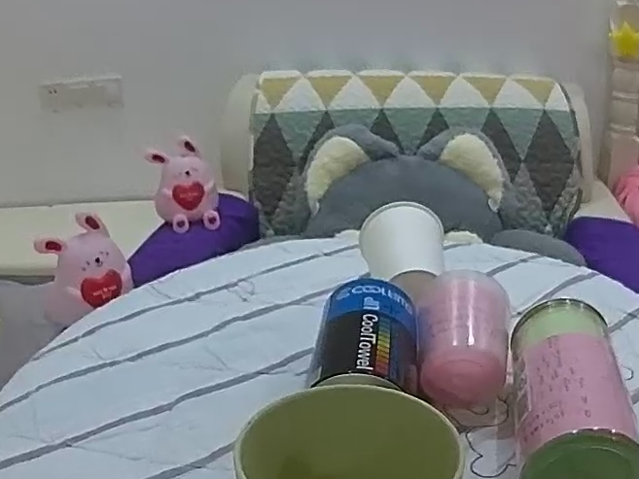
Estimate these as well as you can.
[request] Scanning the image like a line of English text, which would you come to first, the green-and-pink can seen at (x=575, y=402) or the pink tumbler?
[reply] the pink tumbler
[request] Want the pink tumbler closer to the image centre? Push it from which side, right or left?
[reply] right
[request] To put a marker next to the green-and-pink can seen at (x=575, y=402) on the side nearest the white paper cup, should it go on the right or left of the green-and-pink can seen at (x=575, y=402) in the photo?
[reply] left
[request] Treating the picture as a map oriented with north at the top, which is further south: the green-and-pink can seen at (x=575, y=402) or the white paper cup?
[reply] the green-and-pink can
[request] If depth is the z coordinate along the optical axis, pointing away from the lens, is the depth of the green-and-pink can seen at (x=575, y=402) higher than that of the white paper cup?
[reply] no
